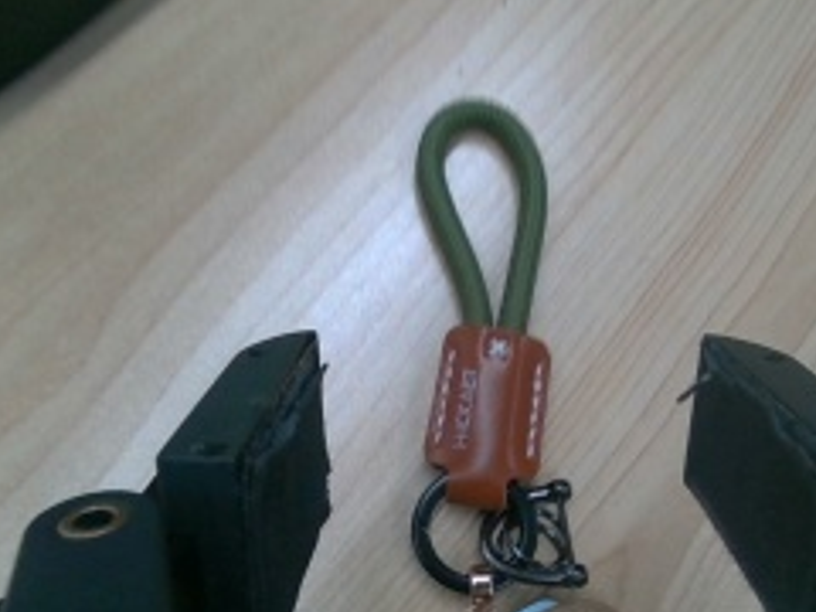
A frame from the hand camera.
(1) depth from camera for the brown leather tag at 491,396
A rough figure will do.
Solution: Roughly 16 cm.
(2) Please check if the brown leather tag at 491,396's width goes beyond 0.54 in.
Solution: Yes.
